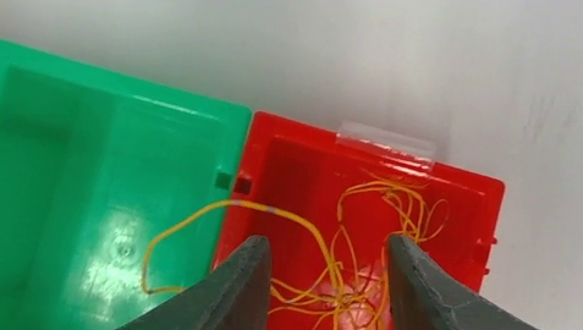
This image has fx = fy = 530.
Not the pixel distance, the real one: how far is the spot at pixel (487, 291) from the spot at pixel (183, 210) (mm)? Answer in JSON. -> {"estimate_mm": 187}
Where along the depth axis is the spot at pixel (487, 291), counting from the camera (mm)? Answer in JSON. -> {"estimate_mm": 306}
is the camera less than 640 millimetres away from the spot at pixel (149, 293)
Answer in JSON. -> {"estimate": true}
